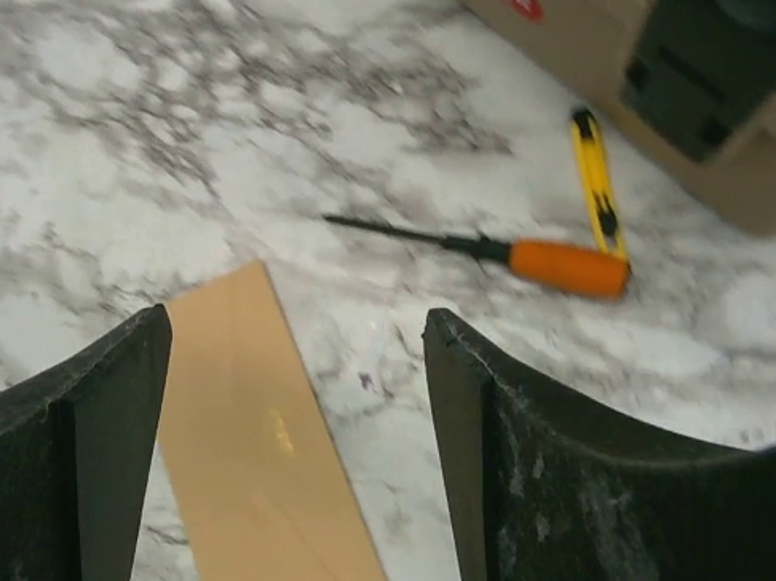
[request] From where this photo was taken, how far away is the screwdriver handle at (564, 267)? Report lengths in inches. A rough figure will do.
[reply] Looks like 14 inches.
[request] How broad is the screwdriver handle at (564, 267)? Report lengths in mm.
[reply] I'd estimate 26 millimetres.
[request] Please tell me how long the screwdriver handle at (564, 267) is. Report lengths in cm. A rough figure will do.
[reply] It's 6 centimetres long.
